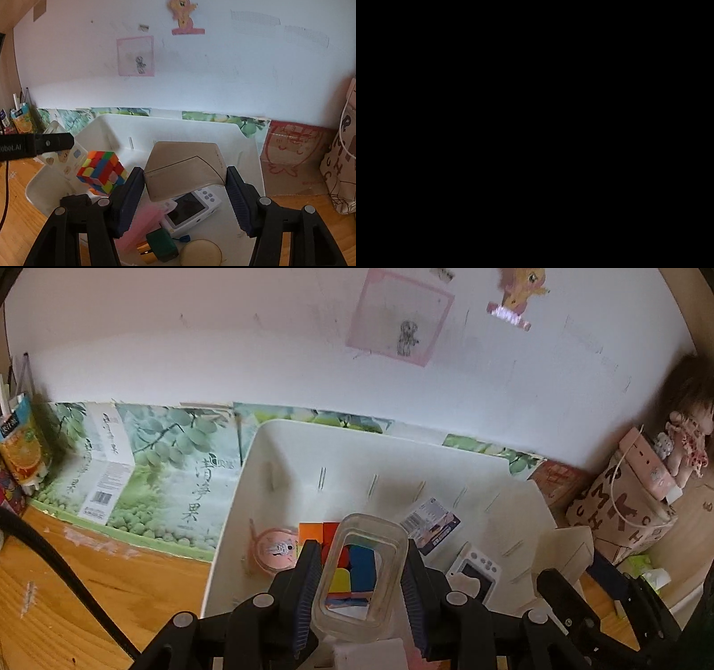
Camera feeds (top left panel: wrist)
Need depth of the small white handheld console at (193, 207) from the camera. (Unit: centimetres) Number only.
20.5

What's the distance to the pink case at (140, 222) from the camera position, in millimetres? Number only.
181

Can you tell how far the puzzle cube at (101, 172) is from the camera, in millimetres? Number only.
197

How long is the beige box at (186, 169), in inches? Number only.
2.3

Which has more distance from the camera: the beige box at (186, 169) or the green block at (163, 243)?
green block

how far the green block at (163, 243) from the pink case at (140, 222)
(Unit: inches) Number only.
1.9

